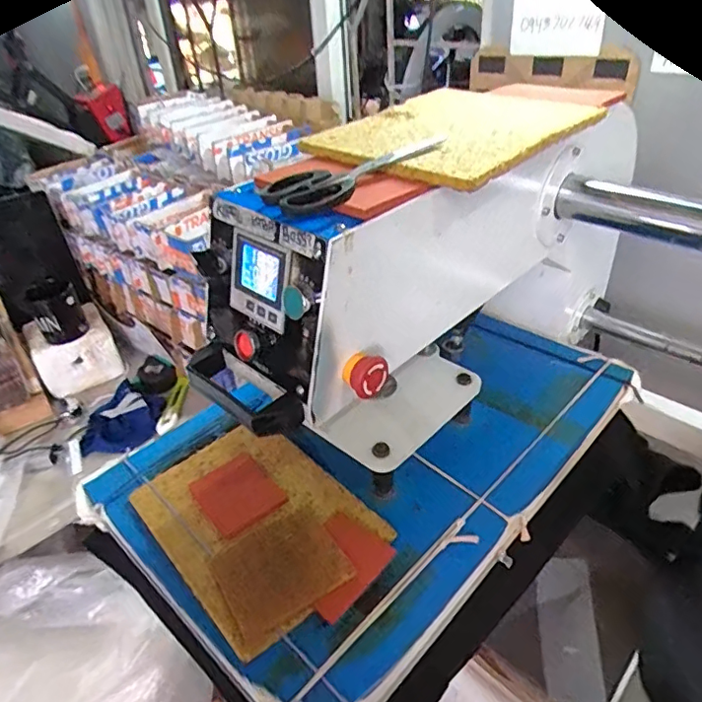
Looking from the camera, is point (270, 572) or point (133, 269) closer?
point (270, 572)

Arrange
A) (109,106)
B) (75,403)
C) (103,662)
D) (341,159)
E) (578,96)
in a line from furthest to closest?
1. (109,106)
2. (75,403)
3. (103,662)
4. (578,96)
5. (341,159)

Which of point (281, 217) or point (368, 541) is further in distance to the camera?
point (368, 541)

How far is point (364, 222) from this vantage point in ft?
1.383

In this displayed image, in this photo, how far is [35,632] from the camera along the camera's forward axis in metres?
0.975

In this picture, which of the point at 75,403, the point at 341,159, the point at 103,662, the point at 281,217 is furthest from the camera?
the point at 75,403

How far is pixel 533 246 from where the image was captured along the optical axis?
0.657m

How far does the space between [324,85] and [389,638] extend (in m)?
1.224

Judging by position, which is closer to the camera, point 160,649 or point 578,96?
point 578,96

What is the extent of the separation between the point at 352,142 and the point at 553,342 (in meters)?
0.488

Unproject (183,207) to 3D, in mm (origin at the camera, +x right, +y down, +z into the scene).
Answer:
(-333, -286, 1090)

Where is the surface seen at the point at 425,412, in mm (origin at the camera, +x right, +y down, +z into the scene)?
(87, 72, 642)

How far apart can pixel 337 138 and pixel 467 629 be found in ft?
1.703

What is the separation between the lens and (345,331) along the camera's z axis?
1.497 ft

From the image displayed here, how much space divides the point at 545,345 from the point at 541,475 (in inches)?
10.73

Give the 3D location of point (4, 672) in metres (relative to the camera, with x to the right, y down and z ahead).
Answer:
(-0.601, 0.558, 0.948)

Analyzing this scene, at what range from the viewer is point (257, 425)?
471 mm

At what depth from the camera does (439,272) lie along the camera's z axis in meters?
0.518

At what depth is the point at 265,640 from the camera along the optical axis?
0.493 meters

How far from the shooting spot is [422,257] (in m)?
0.492

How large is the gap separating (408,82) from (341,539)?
1159 millimetres

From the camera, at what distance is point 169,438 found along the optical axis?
0.734 metres

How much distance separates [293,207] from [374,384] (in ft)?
0.531
